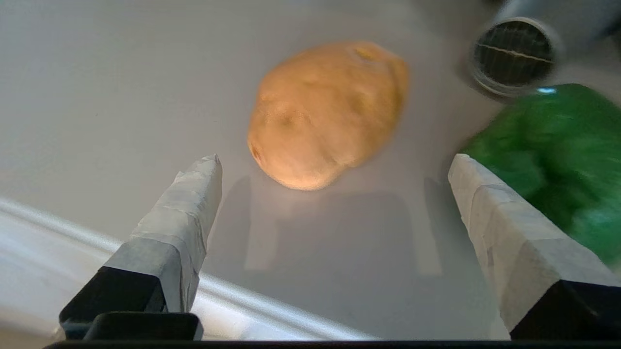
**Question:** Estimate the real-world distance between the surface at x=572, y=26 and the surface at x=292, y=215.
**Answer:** About 7.4 in, straight-line.

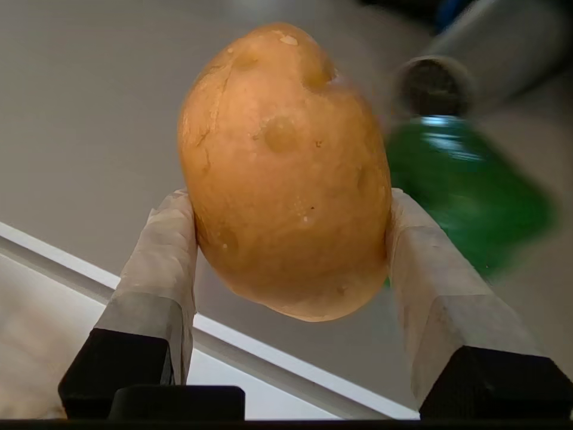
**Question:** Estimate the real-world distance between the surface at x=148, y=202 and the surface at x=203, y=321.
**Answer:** About 2.9 in, straight-line.

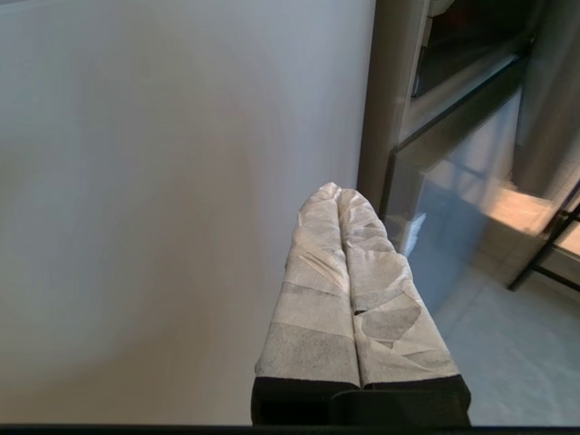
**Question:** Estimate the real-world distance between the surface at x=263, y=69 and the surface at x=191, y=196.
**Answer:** About 5.5 in, straight-line.

